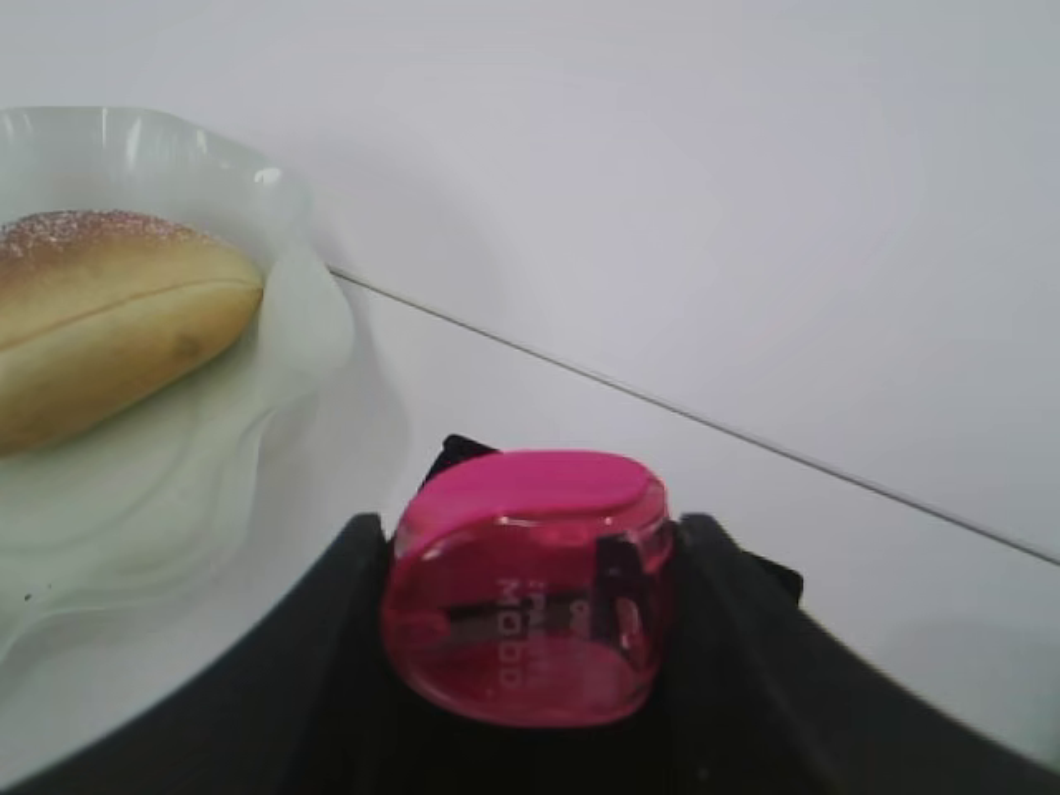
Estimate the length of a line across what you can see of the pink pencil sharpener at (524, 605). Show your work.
Actual size: about 3.8 cm
Edge pixels: (516, 725), (536, 451)
Size in pixels = sqrt((536 - 516)^2 + (725 - 451)^2) = 275 px
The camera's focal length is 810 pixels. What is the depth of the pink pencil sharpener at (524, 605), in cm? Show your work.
Distance from the camera = focal length * actual size / size in pixels = 810 * 3.8 / 275 = 11.2 cm
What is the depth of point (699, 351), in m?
0.299
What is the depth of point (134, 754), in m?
0.064
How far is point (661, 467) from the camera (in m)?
0.274
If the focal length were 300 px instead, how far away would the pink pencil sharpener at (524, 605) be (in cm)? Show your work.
Distance from the camera = focal length * actual size / size in pixels = 300 * 3.8 / 275 = 4.1 cm
